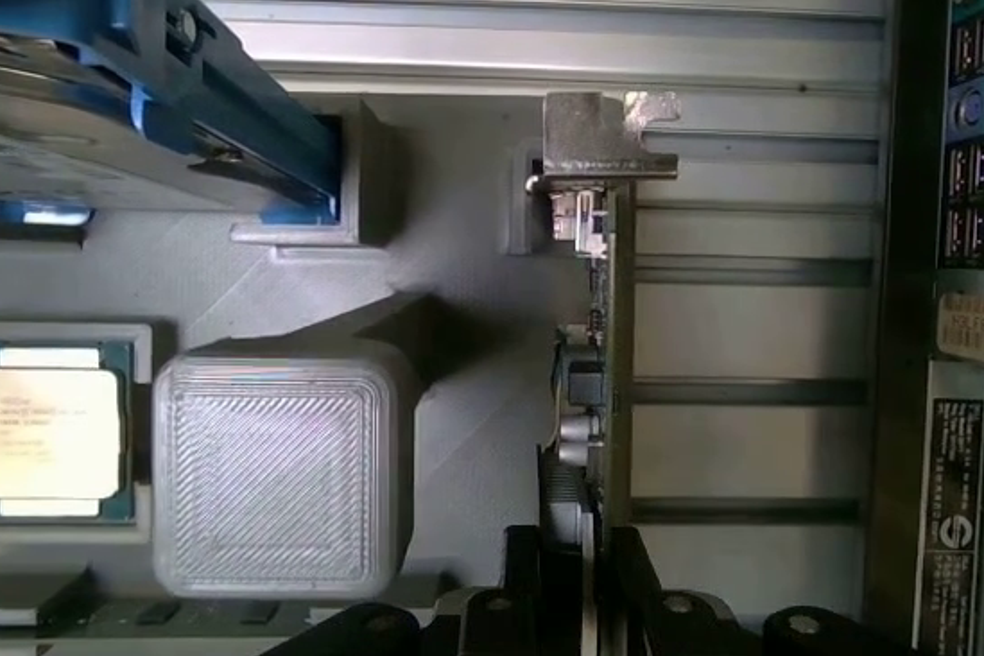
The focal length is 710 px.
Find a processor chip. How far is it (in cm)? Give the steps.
Position in the image: (45, 438)
Edge pixels: (45, 370), (45, 499)
Span in the image = 499 - 370 = 129 px
Actual span ≈ 3.7 cm
Distance = focal length × actual span / span in the image = 710 × 3.7 / 129 = 20.4 cm
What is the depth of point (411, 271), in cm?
21.8
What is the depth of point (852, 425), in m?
0.231
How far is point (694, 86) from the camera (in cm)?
22.7
